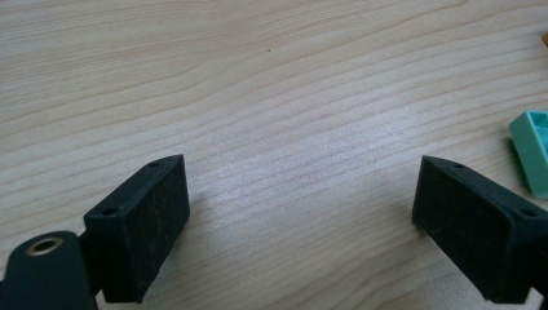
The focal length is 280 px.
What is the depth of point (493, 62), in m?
0.137
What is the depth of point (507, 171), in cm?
10.9
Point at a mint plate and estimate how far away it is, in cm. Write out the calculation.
Position in the image: (533, 151)
Edges: (528, 111), (528, 185)
Size in pixels = 185 - 111 = 74 px
True size: about 2.7 cm
Depth = focal length * true size / size in pixels = 280 * 2.7 / 74 = 10.2 cm
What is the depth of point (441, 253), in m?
0.095
